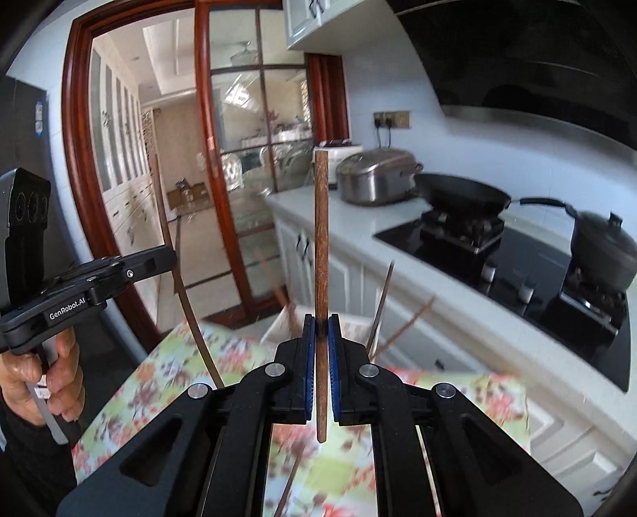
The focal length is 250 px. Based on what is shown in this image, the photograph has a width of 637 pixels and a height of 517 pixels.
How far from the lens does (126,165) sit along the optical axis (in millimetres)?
1591

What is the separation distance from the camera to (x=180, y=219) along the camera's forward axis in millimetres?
4058

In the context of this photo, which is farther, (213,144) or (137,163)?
(137,163)

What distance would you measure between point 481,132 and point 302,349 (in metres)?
1.007

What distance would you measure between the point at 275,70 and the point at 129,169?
1.697 meters

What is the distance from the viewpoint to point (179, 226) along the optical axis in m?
3.455

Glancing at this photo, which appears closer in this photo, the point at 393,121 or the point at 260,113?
the point at 393,121

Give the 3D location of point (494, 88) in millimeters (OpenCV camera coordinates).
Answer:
(527, -532, 454)

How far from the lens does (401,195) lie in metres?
0.925

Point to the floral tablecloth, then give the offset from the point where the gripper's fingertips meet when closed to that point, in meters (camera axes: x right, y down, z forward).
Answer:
(167, 370), offset (-0.338, 0.201, 0.297)

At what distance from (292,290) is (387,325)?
850 millimetres

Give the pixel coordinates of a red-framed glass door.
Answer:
[223,179]

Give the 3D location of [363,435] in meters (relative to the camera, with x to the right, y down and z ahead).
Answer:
(0.067, 0.266, 0.306)

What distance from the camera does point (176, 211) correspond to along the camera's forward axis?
435.0 cm

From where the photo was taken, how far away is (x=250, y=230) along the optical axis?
1458 mm

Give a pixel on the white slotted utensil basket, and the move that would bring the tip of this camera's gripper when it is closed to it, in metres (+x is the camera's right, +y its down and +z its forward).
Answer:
[281, 324], offset (-0.059, 0.055, 0.225)

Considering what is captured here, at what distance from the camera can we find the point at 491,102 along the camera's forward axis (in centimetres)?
50.6

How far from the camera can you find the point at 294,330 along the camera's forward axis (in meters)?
0.360

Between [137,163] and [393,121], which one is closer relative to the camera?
[393,121]

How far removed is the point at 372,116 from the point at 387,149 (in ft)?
1.324
